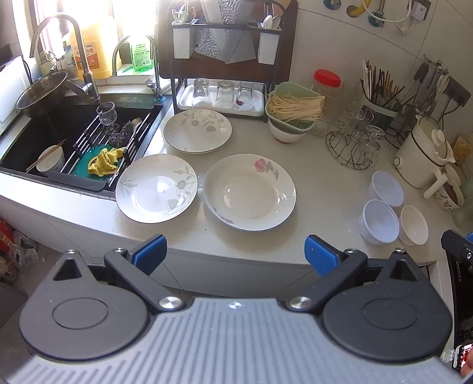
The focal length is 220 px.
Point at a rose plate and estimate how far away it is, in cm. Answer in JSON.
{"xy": [249, 191], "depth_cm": 50.2}
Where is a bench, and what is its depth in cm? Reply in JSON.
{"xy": [319, 165], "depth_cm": 58.4}
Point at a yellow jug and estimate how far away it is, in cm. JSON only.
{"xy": [92, 53], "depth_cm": 60.6}
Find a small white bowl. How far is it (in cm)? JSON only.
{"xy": [414, 224], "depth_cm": 47.3}
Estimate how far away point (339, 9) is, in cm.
45.8
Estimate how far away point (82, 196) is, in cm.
45.0
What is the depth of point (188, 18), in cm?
42.0
